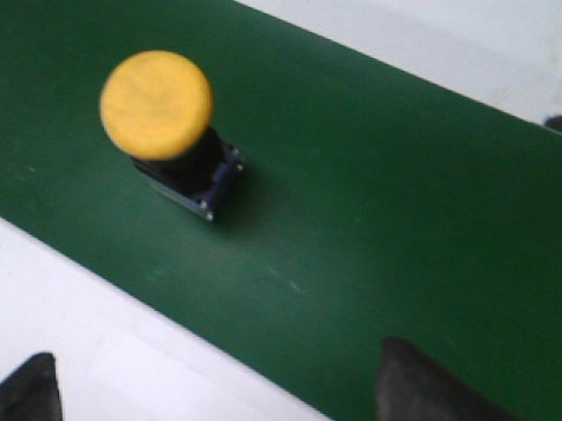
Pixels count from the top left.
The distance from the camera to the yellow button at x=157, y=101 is 7 in.
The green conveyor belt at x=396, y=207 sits 9 in from the camera.
